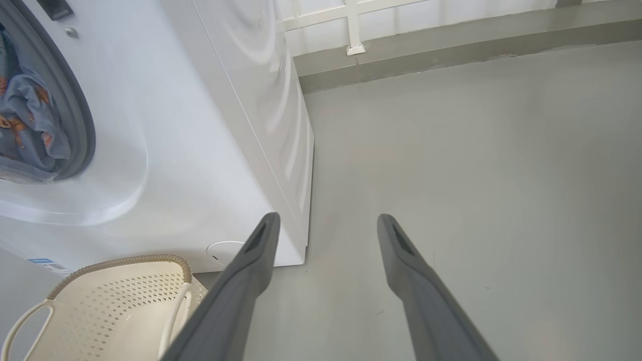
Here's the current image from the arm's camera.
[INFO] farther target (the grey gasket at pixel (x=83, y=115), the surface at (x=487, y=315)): The surface at (x=487, y=315)
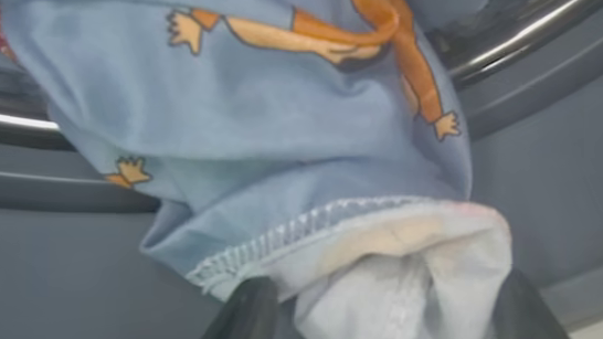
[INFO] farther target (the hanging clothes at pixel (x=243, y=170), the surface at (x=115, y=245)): The surface at (x=115, y=245)
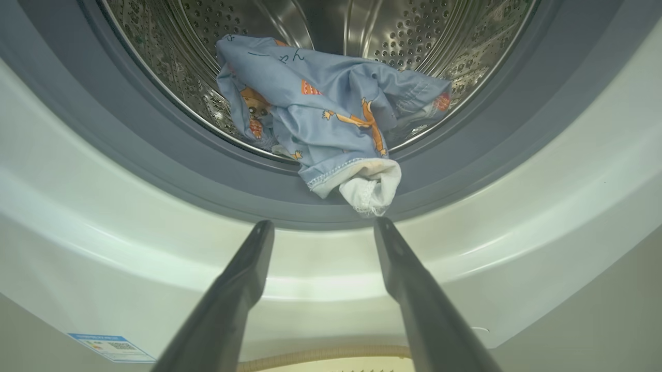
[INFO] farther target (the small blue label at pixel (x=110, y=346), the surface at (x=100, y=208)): The small blue label at pixel (x=110, y=346)
